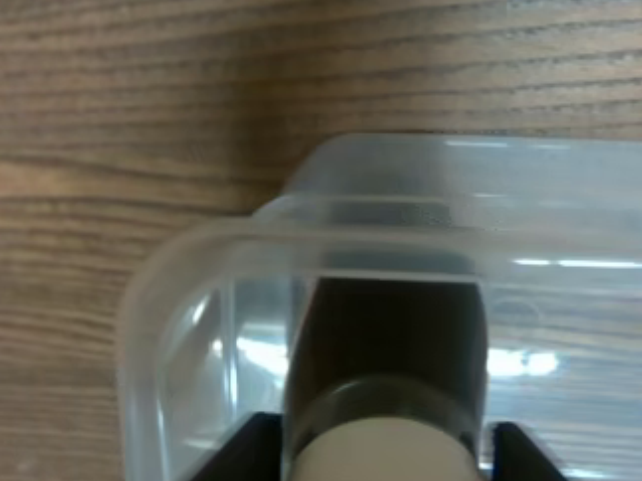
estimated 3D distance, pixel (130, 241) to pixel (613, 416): 0.16 m
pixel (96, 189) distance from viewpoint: 0.20 m
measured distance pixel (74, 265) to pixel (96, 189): 0.03 m
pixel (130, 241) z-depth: 0.20 m
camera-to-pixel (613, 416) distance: 0.20 m
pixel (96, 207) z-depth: 0.20 m
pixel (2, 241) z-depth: 0.21 m
